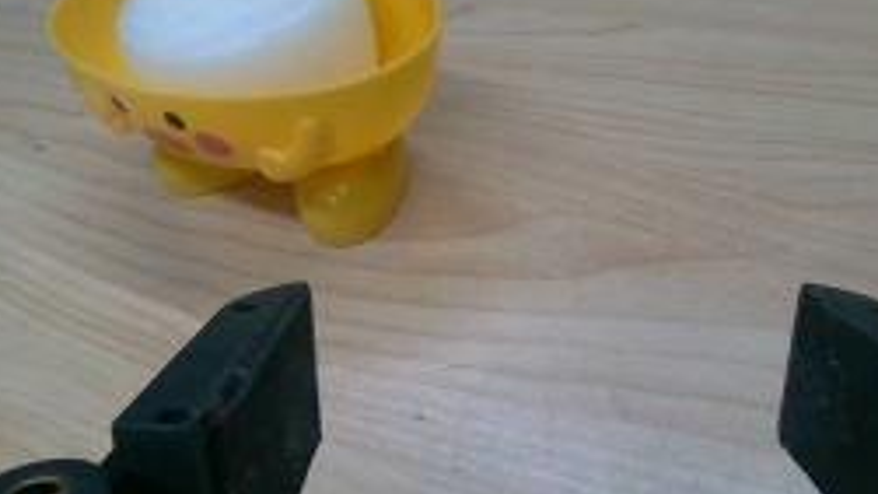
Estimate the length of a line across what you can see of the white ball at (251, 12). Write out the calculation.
Physical size ≈ 6.3 cm
Edge pixels: (120, 12), (369, 12)
Size in the image = 369 - 120 = 249 px
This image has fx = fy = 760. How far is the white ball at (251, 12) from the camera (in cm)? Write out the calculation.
Distance = focal length · physical size / size in the image = 760 · 6.3 / 249 = 19.2 cm
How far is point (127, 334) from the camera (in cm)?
21.0
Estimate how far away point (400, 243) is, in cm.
21.5
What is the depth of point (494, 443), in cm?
17.2
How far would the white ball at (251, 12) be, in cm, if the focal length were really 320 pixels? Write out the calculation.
Distance = focal length · physical size / size in the image = 320 · 6.3 / 249 = 8.1 cm
